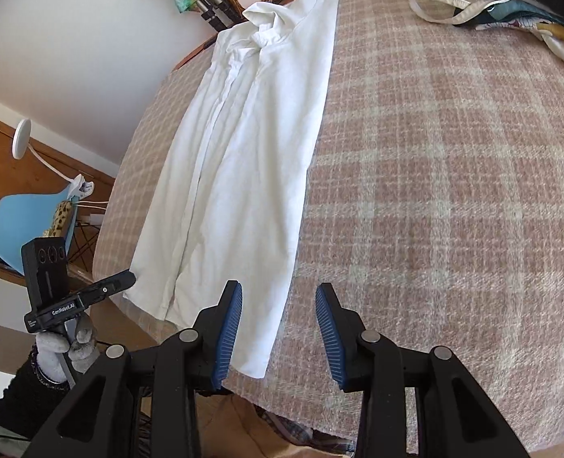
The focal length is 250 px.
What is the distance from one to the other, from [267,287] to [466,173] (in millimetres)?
145

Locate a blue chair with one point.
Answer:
(32,225)

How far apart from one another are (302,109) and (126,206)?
35.6 centimetres

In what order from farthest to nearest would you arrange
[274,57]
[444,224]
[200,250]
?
[274,57] → [200,250] → [444,224]

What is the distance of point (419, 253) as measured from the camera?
4.72 inches

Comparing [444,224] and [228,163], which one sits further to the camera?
[228,163]

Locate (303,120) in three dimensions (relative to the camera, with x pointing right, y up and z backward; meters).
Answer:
(0.018, 0.088, -0.189)

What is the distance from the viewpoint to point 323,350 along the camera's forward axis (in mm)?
130

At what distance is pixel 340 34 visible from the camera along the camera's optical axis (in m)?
0.212

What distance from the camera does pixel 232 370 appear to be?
0.531 ft

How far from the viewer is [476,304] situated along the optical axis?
3.69 inches

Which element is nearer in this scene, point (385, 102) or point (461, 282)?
point (461, 282)

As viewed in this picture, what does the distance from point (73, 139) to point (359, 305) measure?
1.842 meters

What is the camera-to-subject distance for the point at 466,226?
10.8 centimetres

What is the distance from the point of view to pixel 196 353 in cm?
7.2

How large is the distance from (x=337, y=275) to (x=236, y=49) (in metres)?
0.316

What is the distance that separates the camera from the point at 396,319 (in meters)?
0.116

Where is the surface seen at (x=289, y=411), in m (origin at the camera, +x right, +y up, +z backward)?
(0.005, -0.117, -0.129)
